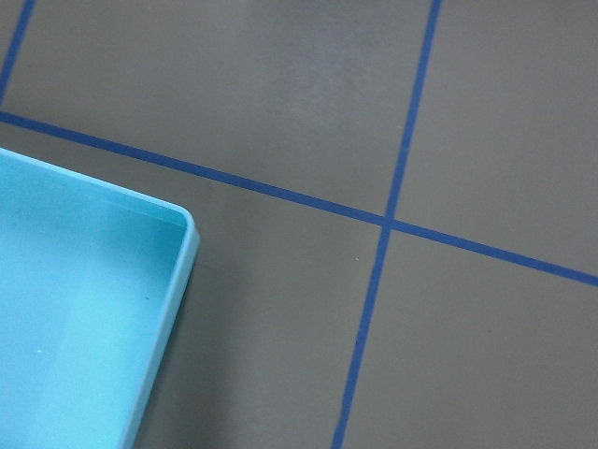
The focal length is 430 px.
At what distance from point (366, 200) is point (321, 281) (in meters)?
0.09

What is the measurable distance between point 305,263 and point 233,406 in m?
0.15

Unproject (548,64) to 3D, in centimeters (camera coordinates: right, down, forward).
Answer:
(27.7, -17.7, 47.8)

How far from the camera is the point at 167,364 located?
0.41 m

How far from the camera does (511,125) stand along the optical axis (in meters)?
0.47

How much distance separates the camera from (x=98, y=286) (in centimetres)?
41.3

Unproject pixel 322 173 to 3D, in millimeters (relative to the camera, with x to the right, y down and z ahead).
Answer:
(26, -52, 444)

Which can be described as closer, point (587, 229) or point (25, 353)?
point (25, 353)

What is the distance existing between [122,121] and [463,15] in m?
0.38

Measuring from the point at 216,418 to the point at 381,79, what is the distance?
14.96 inches

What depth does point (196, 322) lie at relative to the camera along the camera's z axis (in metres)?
0.42

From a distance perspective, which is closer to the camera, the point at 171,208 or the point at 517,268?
the point at 171,208

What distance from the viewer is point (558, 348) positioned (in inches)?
17.47

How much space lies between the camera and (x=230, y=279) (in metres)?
0.43

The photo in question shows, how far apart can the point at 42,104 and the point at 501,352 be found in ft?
1.72

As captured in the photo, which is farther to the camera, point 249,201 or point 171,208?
point 249,201

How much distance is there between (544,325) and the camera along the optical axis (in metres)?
0.45

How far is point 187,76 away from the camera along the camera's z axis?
444mm

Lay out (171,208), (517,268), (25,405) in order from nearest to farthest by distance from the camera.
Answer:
(171,208), (25,405), (517,268)

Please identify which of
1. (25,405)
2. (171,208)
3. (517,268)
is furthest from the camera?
(517,268)

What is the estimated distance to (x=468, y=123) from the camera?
463 millimetres

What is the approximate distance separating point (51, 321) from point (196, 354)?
0.456 ft

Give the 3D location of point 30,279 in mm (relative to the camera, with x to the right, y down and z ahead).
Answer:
(-253, 52, 409)
